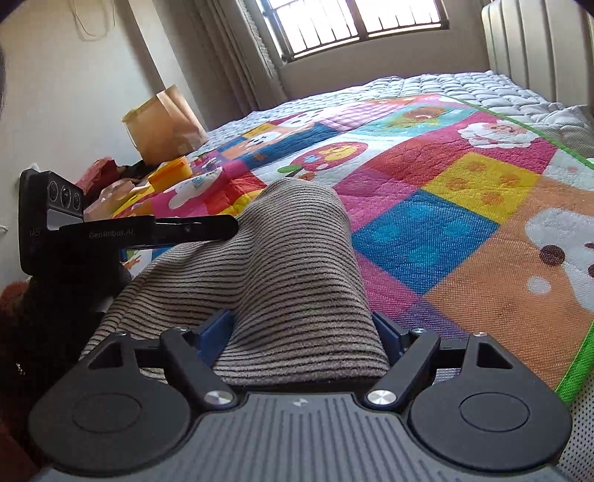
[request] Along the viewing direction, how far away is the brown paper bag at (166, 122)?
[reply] approximately 1.048m
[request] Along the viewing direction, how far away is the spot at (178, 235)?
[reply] approximately 0.170m
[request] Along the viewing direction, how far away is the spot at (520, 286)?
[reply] approximately 0.133m
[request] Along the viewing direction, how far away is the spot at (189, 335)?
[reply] approximately 0.091m
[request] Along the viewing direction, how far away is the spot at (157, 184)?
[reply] approximately 0.650m
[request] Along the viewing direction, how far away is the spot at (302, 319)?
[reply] approximately 0.111m
